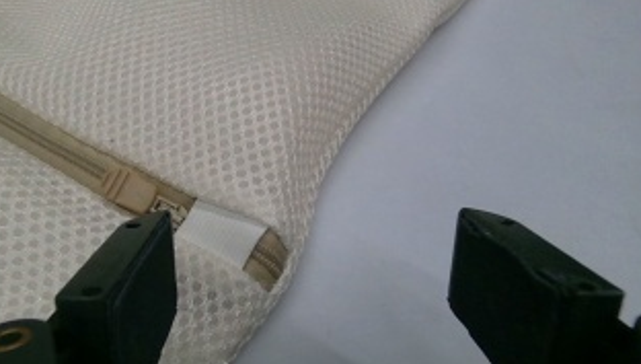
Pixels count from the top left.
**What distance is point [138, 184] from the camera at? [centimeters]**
16.7 centimeters

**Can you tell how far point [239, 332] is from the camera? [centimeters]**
14.3 centimeters

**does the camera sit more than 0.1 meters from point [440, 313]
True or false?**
true

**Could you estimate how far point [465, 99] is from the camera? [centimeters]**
25.0 centimeters

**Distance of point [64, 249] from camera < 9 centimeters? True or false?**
false

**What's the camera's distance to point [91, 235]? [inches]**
6.0 inches

